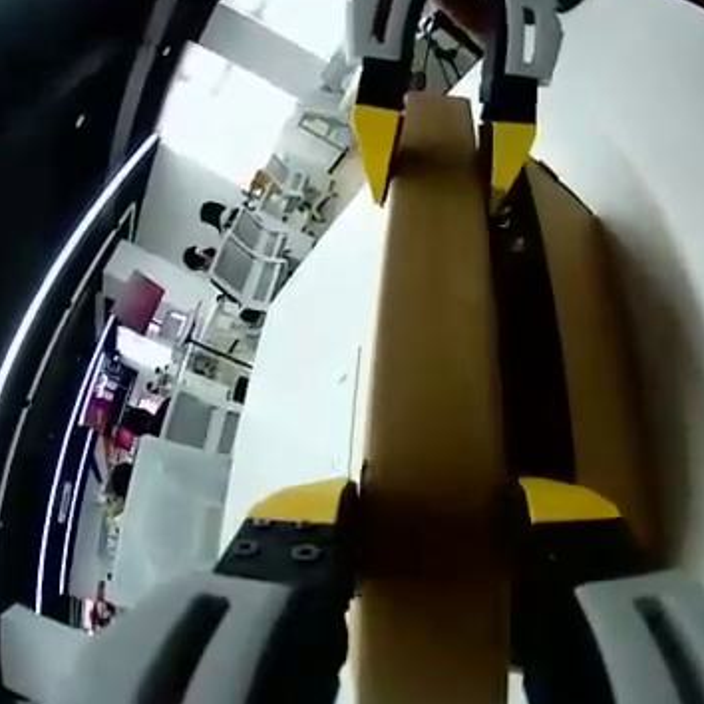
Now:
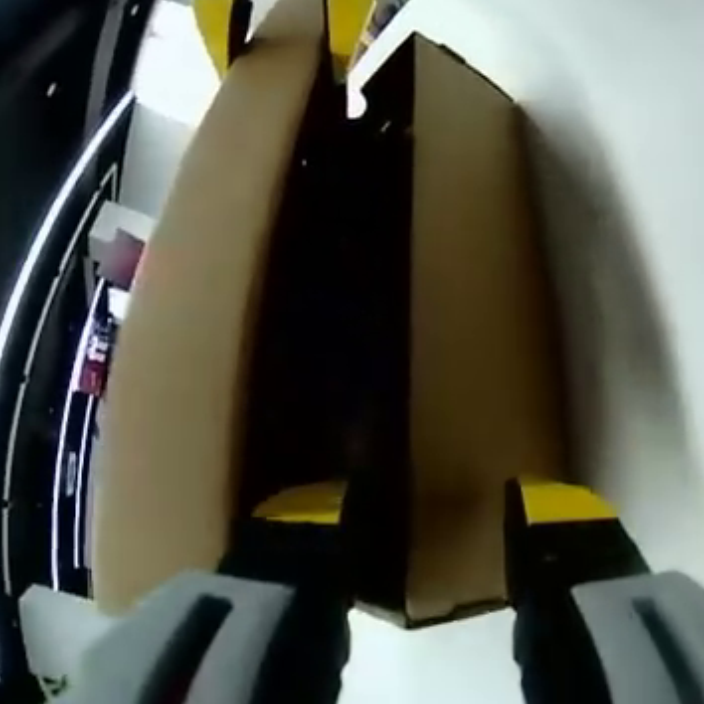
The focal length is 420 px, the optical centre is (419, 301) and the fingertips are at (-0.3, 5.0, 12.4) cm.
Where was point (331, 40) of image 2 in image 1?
[493, 175]
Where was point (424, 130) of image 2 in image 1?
[549, 252]
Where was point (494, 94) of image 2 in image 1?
[578, 208]
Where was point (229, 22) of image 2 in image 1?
[393, 141]
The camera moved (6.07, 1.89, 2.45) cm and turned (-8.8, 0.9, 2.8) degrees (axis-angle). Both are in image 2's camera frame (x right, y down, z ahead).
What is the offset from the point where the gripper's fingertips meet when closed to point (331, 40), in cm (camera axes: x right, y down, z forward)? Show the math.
Match in image 1: (493, 175)
Lens distortion: too large to triangulate
Estimated depth: about 15.9 cm
Right of the camera: about -4.0 cm
Down from the camera: about -11.7 cm
From the fingertips = (right, down, depth) - fingertips = (-4.0, -11.7, 15.9) - (-0.3, 5.0, 12.4) = (-3.7, -16.7, 3.5) cm
Between the fingers? no
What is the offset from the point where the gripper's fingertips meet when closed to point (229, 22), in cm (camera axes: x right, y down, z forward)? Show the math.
Match in image 1: (393, 141)
Lens distortion: too large to triangulate
Estimated depth: about 14.3 cm
Right of the camera: about -8.5 cm
Down from the camera: about -12.5 cm
From the fingertips = (right, down, depth) - fingertips = (-8.5, -12.5, 14.3) - (-0.3, 5.0, 12.4) = (-8.2, -17.5, 1.9) cm
Between the fingers? no
